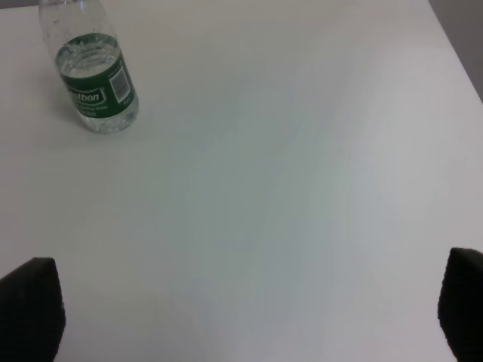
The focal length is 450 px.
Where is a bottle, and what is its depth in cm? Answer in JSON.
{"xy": [81, 41], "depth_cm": 38.4}
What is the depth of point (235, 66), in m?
0.501
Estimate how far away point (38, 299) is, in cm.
10.6
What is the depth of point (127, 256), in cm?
36.6
